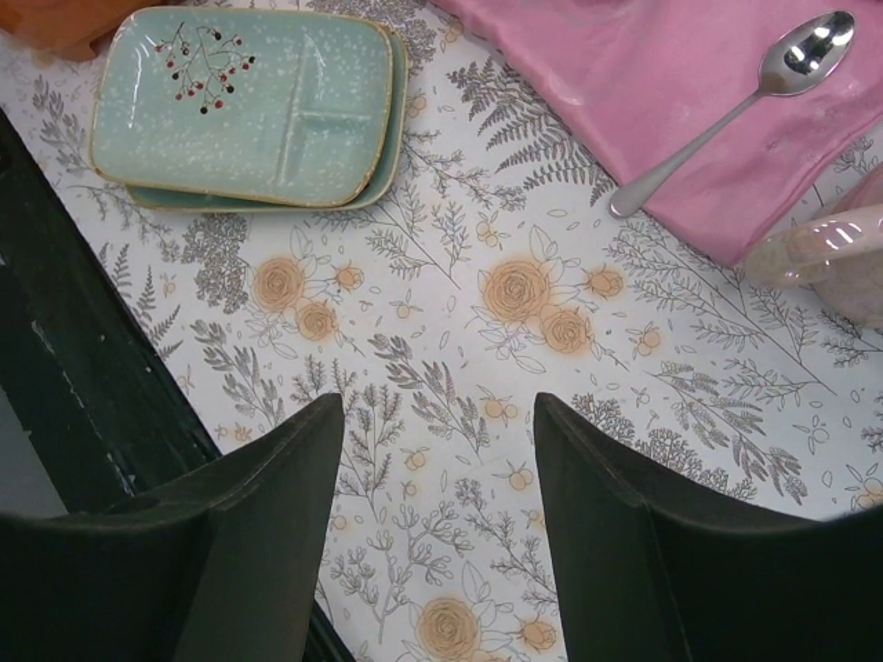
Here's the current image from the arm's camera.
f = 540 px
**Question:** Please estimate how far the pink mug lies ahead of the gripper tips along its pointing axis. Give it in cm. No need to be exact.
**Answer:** The forward distance from the fingertips along the approach axis to the pink mug is 10cm.

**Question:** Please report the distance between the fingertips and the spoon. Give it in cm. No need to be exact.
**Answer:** The spoon lies roughly 33cm from the fingertips.

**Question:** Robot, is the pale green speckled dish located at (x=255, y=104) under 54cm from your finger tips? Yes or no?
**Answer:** Yes.

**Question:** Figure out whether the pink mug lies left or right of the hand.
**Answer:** Relative to the gripper, the pink mug is on the right.

